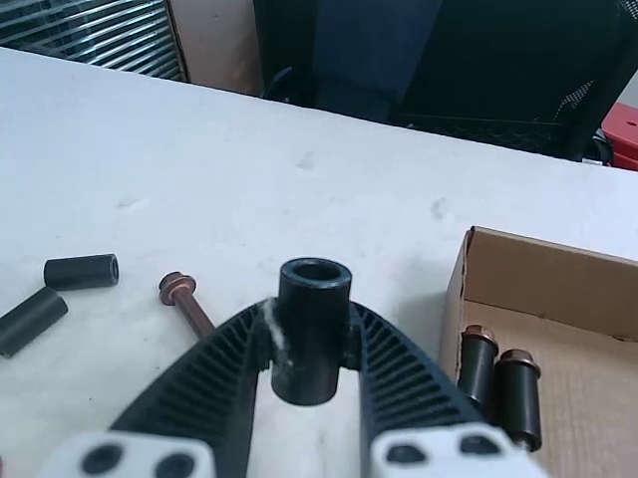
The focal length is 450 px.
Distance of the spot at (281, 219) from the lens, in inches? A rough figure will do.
13 in.
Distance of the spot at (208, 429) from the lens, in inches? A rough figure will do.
3 in.
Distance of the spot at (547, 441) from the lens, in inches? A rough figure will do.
9 in.
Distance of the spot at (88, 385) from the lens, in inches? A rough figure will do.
9 in.
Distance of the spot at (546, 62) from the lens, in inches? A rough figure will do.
27 in.
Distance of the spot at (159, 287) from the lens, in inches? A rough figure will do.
10 in.
